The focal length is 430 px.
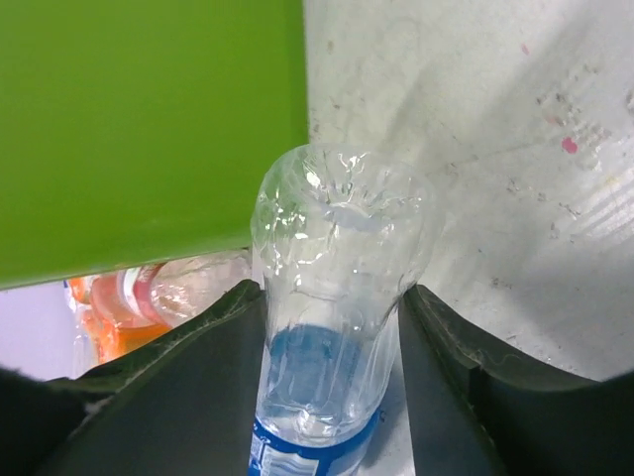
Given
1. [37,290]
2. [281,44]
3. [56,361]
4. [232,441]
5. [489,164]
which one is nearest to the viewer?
[232,441]

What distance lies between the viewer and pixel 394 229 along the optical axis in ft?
0.45

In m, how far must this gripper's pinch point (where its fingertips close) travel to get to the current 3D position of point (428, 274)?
0.05

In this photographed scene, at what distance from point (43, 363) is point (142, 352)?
894 mm

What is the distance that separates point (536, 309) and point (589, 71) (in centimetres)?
7.6

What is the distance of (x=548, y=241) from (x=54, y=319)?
957mm

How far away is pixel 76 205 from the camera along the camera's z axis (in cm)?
17.1

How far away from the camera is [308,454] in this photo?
16.1 centimetres

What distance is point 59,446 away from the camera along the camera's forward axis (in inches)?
1.76

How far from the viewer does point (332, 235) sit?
0.437 feet

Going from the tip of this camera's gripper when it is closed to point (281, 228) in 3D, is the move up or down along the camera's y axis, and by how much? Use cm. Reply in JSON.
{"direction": "up", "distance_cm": 2.1}

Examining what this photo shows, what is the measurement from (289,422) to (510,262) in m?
0.10

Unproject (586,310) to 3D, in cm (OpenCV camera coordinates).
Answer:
(8.4, 2.3, 12.7)

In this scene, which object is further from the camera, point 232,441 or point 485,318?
point 485,318

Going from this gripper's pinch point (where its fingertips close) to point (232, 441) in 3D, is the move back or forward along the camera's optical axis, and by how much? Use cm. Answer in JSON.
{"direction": "back", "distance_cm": 5.0}

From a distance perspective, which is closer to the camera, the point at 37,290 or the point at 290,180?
the point at 290,180

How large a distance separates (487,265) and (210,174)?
0.13 meters

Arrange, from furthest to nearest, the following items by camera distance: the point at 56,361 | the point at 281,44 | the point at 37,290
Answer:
1. the point at 37,290
2. the point at 56,361
3. the point at 281,44

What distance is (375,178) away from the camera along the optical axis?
0.464 feet

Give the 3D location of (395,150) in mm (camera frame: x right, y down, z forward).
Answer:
(34, -38, 186)

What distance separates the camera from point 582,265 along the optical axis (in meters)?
0.13

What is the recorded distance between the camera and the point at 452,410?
0.257ft

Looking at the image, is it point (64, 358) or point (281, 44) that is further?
point (64, 358)

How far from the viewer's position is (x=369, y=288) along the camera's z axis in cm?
13.6

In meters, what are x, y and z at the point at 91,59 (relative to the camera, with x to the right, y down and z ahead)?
(-0.085, -0.068, 0.167)

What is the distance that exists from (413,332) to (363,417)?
6.2 cm

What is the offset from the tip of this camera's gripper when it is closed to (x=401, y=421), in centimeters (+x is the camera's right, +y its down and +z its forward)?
(3.4, 6.7, 4.8)
